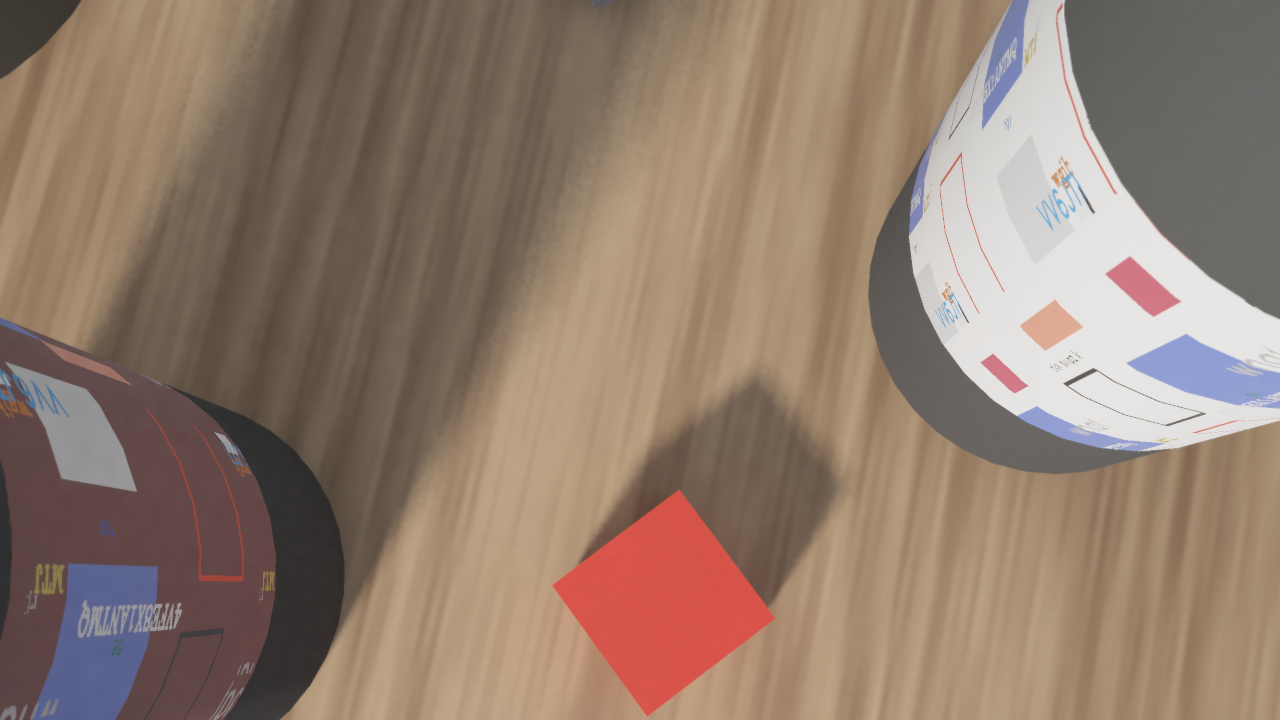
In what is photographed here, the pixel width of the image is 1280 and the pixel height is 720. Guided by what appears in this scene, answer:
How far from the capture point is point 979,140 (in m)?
0.147

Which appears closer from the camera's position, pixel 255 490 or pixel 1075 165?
pixel 1075 165

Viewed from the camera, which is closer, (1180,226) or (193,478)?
(1180,226)

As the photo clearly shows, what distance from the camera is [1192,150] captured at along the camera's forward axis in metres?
0.100

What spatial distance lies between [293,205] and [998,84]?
13.5 centimetres

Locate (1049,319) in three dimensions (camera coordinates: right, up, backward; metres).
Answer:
(0.044, 0.004, -0.147)

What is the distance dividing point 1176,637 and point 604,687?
0.093 m

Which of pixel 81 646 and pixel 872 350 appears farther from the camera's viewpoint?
pixel 872 350

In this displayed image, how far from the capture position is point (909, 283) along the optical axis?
193mm

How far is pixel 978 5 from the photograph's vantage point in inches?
9.34

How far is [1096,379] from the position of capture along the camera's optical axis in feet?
0.497

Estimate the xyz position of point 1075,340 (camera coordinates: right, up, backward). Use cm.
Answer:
(4.7, 0.2, -14.5)

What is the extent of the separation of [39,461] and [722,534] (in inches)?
4.93

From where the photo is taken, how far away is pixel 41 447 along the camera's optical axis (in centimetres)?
12.0

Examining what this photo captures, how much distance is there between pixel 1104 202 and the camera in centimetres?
11.8

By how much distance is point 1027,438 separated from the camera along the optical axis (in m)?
0.195

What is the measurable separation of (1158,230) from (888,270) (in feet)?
0.315

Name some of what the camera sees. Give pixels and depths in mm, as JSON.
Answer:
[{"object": "cube", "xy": [663, 602], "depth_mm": 199}]
